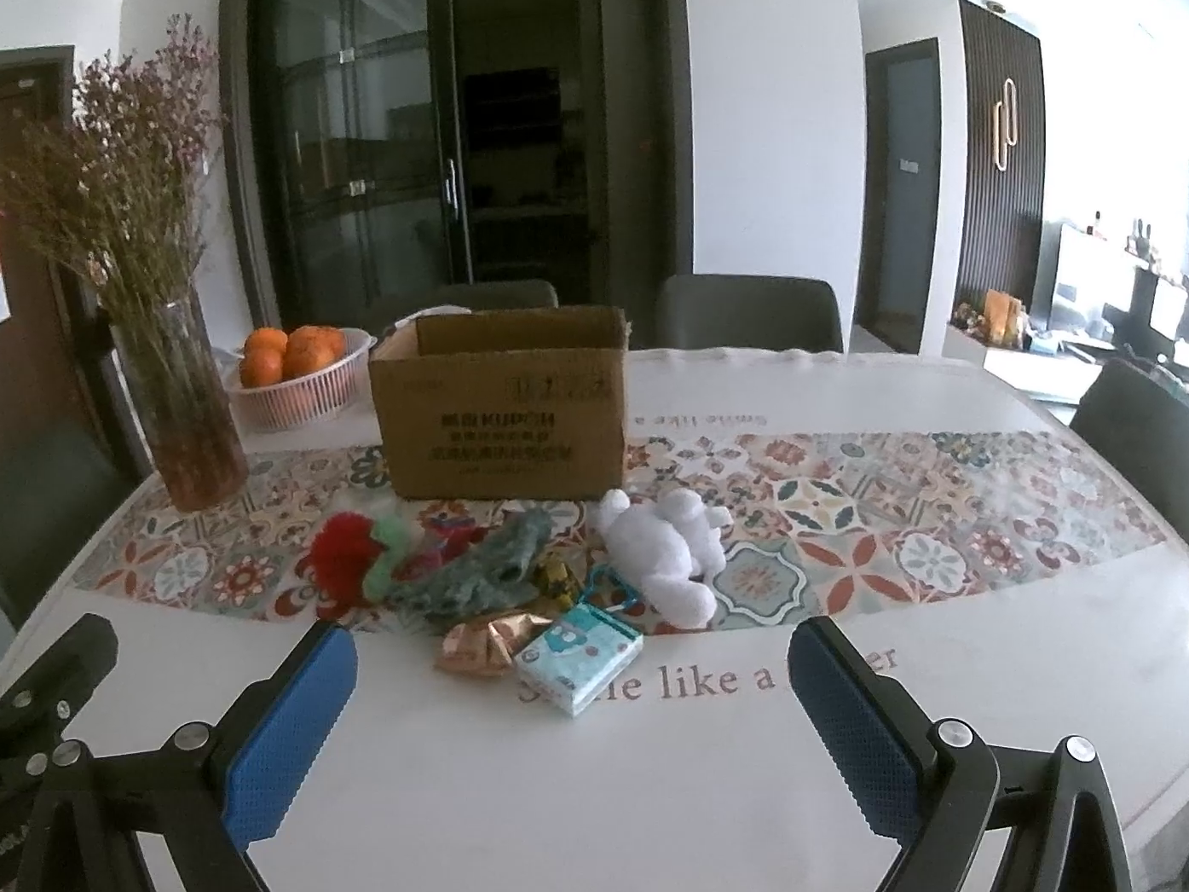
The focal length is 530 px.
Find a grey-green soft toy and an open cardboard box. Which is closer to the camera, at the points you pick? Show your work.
Grey-green soft toy: at (476, 579), depth ≈ 33.2 cm
Open cardboard box: at (502, 413), depth ≈ 45.9 cm
Compare the depths: 33.2 < 45.9
Closer to the camera: grey-green soft toy
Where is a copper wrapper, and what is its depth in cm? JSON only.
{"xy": [476, 646], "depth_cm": 33.0}
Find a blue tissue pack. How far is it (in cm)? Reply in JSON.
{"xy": [578, 655], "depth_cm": 32.0}
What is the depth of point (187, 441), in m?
0.490
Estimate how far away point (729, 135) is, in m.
1.308
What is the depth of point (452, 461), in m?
0.491
